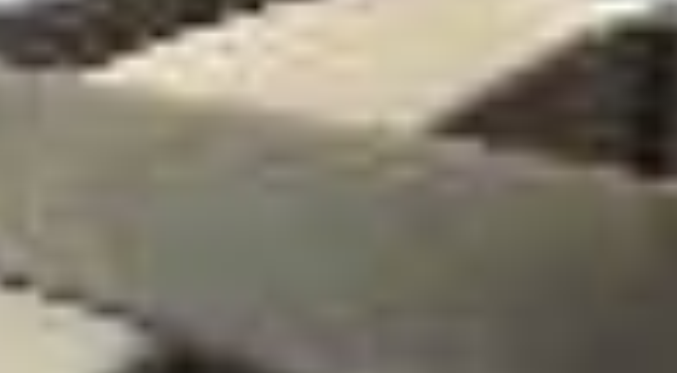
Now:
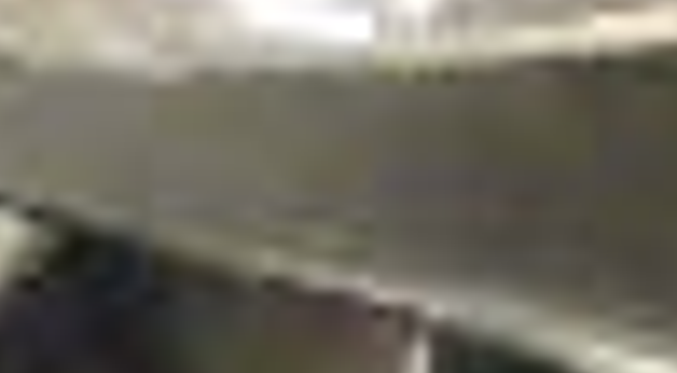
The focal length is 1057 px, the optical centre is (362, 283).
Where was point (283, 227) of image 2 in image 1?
[379, 362]
